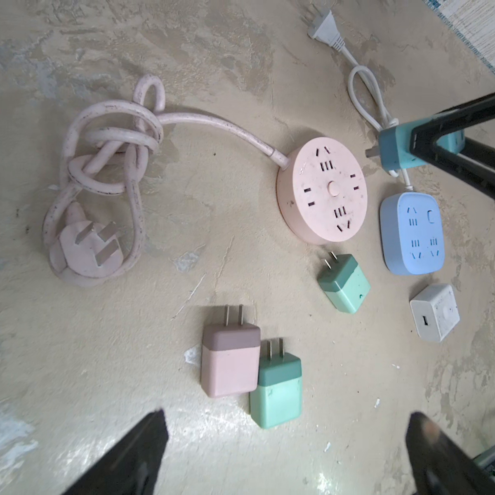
Seen from behind a backlit sign showing this photo, does the plug at column 232, row 342 appear to the right or left of the blue socket block at column 411, row 227?
=> right
If tape were laid horizontally from the left edge of the picture, which would it reach only using more tape, the plug at column 232, row 342 or the blue socket block at column 411, row 227?
=> the blue socket block
Suppose a cable pulls the blue socket block at column 411, row 227 and the plug at column 232, row 342 toward the lens at the same speed. Does the blue socket block at column 411, row 227 arrive first?
=> no
